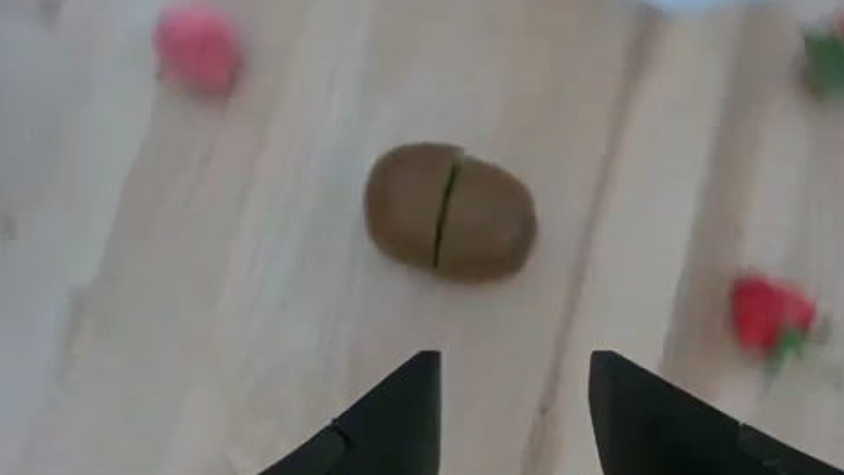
* **EE-frame vertical error the pink ball (m):** up by 0.069
* **the pink ball forward distance from tips along the gripper's pointing direction (m):** 0.143
* **the strawberry seen at <773, 308> offset from the jaw tips along pointing direction (m):** 0.117
* **end effector lateral offset to the strawberry seen at <773, 308> (m):** right by 0.113
* **lateral correction for the pink ball:** left
